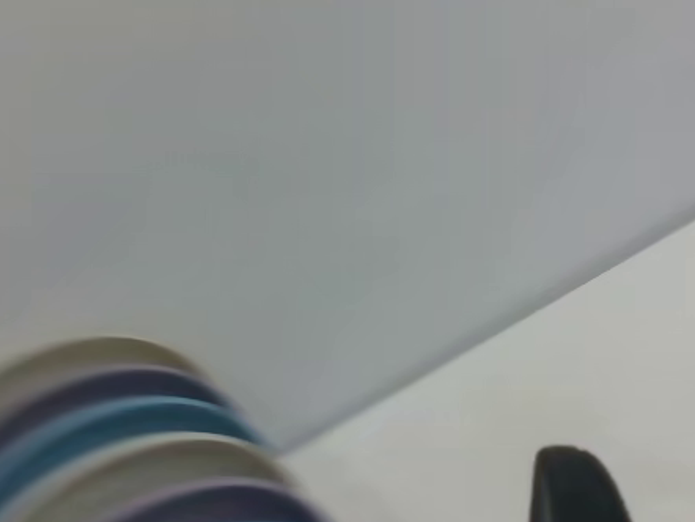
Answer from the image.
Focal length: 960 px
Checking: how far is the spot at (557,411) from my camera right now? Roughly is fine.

685 millimetres

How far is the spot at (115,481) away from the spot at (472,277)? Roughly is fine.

325 millimetres

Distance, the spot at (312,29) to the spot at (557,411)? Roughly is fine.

338 millimetres

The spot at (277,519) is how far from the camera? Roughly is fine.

438 millimetres

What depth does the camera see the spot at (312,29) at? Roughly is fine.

499 millimetres

